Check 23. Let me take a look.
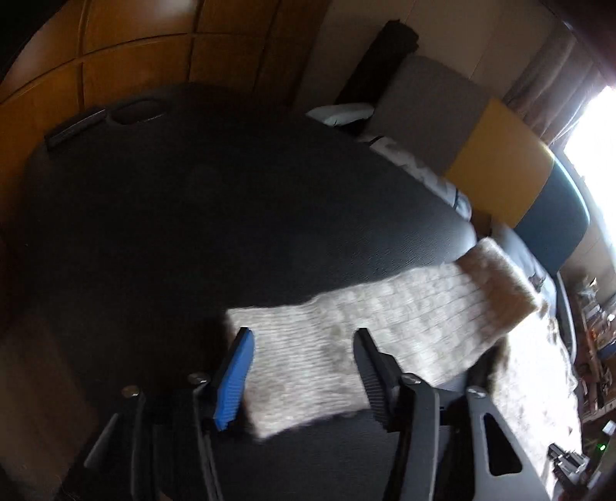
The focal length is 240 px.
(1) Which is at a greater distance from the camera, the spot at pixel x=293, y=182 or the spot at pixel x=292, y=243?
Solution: the spot at pixel x=293, y=182
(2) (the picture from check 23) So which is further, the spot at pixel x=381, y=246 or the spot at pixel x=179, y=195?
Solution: the spot at pixel x=381, y=246
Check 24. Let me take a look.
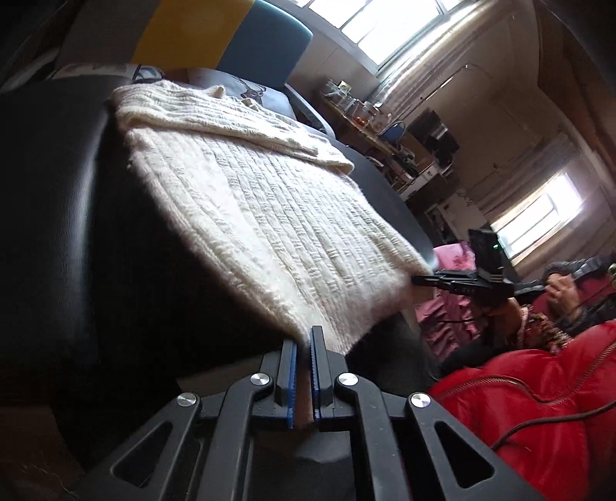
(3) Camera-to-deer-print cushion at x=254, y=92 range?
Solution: approx. 0.763 m
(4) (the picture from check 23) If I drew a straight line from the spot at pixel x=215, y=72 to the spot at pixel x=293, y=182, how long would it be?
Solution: approx. 0.759 m
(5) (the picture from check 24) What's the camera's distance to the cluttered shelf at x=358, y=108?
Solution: approx. 1.256 m
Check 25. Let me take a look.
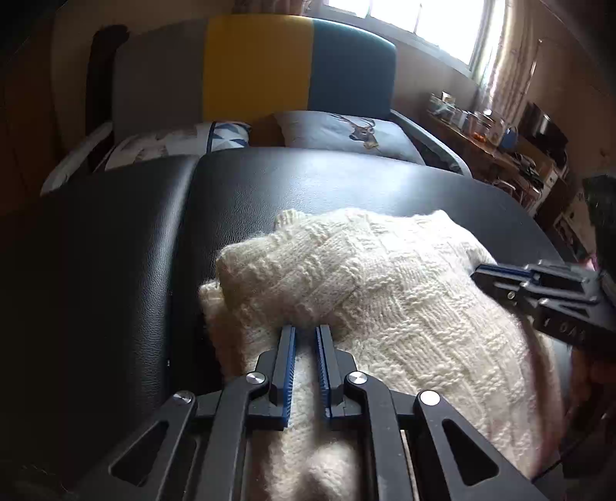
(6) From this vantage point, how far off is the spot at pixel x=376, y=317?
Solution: approx. 0.129 m
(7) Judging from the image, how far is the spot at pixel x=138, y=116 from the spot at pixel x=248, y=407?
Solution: approx. 1.028 m
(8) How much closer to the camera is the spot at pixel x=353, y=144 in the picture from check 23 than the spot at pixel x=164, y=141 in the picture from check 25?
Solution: 0.206 m
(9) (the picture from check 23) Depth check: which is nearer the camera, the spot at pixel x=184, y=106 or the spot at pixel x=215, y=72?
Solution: the spot at pixel x=184, y=106
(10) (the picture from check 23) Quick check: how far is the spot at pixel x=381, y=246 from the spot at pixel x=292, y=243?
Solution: approx. 0.113 m
